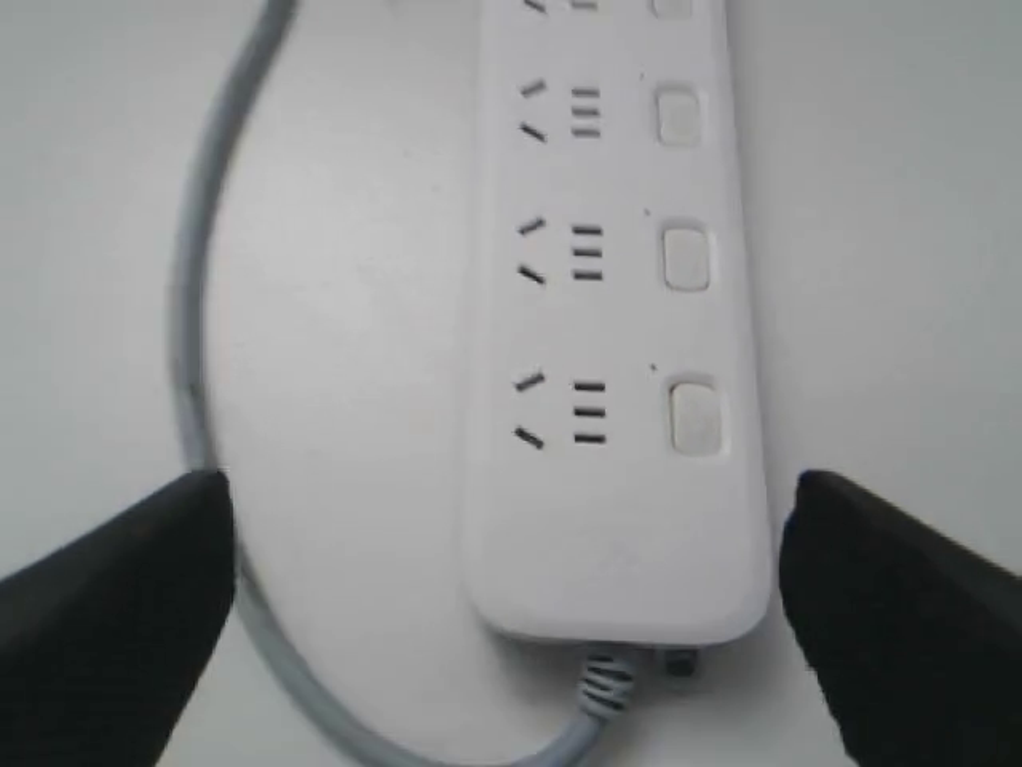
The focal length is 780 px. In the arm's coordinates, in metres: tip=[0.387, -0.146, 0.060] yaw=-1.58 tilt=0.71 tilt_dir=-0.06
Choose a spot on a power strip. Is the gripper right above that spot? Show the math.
Power strip: pixel (618, 528)
Spot straight below the gripper: (504, 582)
Offset right in the image ≈ 0.026 m
Offset up in the image ≈ 0.012 m
Image right, in the arm's axes = (cos(yaw), sin(yaw)) = (cos(-1.58), sin(-1.58)) = (-0.009, -1.000)
Image up, in the arm's axes = (-sin(yaw), cos(yaw)) = (1.000, -0.009)
Move = offset right × image right + offset up × image up = 0.026 × (-0.009, -1.000) + 0.012 × (1.000, -0.009) = (0.012, -0.026) m
Goal = tip + move = (0.387, -0.146) + (0.012, -0.026) = (0.399, -0.172) m
Distance to move = √(0.012² + (-0.026)²) = 0.029 m
Lined up (within 0.02 m)? 0.029 ≥ 0.02, so no
